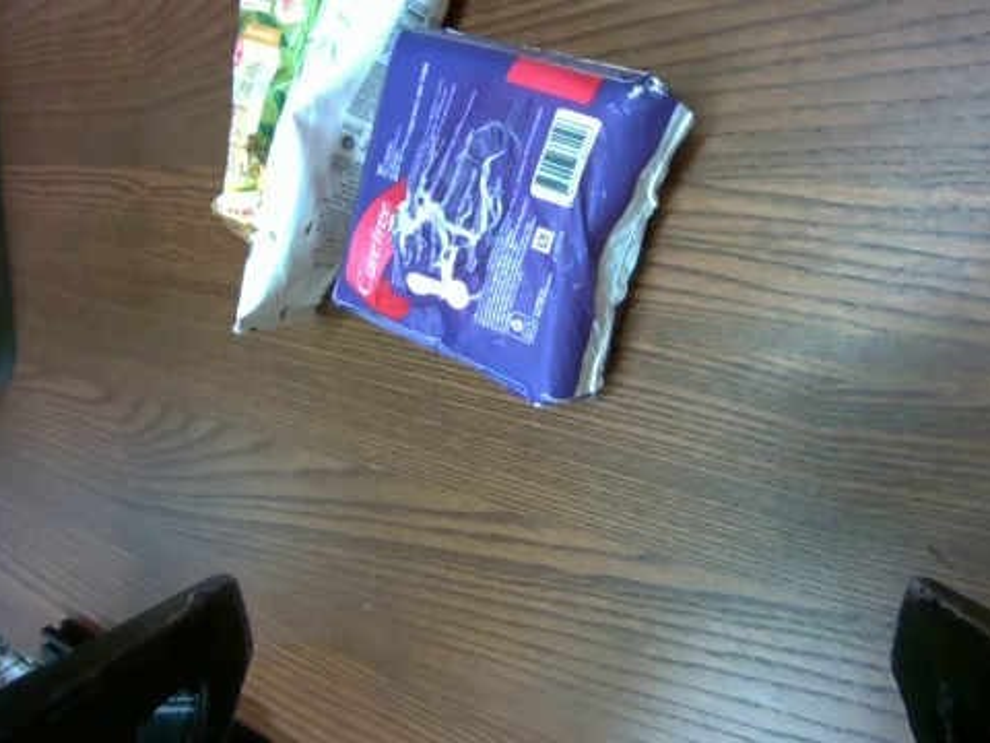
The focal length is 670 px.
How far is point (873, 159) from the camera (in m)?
0.25
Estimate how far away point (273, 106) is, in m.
0.33
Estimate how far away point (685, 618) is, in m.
0.30
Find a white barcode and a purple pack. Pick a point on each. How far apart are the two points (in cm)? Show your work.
White barcode: at (576, 131), depth ≈ 24.1 cm
Purple pack: at (524, 137), depth ≈ 24.9 cm
Difference across the image ≈ 1.9 cm
Depth difference = 24.9 - 24.1 = 0.8 cm
Straight-line distance = √(difference across the image² + depth difference²) = √(1.9² + 0.8²) = 2.1 cm
